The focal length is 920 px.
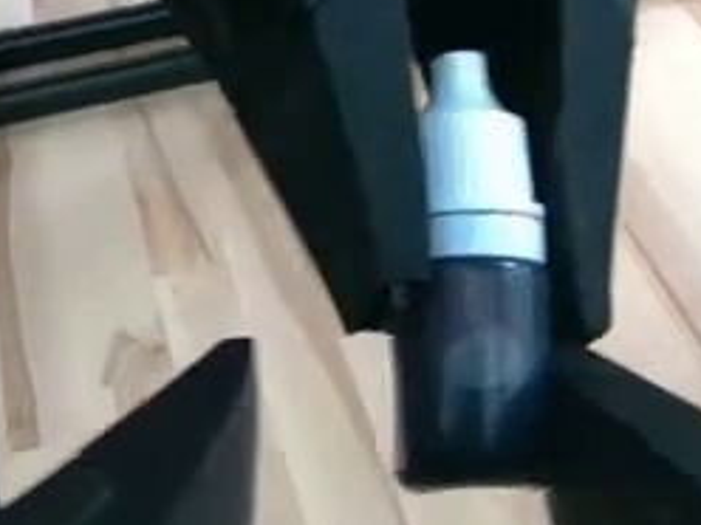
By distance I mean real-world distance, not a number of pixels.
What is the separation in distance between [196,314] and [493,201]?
16.94 inches

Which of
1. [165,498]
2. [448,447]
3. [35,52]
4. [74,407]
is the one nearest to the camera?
[165,498]

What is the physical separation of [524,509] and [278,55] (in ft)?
1.277

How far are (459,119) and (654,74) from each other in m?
0.578

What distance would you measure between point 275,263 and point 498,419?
447mm

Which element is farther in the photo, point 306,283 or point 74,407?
point 306,283

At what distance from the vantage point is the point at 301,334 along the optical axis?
506 mm

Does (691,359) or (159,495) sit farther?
(691,359)

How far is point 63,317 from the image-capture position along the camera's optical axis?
0.512 meters

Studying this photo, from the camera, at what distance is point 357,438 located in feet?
1.539

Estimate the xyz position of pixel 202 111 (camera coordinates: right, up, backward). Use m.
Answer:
(-0.099, 0.101, -0.609)

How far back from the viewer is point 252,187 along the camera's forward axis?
22.41 inches

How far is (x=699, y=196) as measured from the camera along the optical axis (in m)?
0.566

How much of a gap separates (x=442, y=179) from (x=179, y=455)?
0.134 feet

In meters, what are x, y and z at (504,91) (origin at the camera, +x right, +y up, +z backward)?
(0.019, 0.021, -0.113)

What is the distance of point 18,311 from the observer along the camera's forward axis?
0.515 m

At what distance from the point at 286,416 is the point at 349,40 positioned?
15.67 inches

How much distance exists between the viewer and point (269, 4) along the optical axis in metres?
0.096

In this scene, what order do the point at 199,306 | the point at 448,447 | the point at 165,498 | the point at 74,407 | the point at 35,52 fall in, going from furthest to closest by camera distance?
the point at 35,52 → the point at 199,306 → the point at 74,407 → the point at 448,447 → the point at 165,498

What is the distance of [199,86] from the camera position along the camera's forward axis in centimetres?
62.5

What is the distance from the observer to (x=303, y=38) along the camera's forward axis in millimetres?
93

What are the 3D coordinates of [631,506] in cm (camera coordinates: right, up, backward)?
(2.6, -2.3, -8.7)

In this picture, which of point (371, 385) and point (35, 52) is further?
point (35, 52)
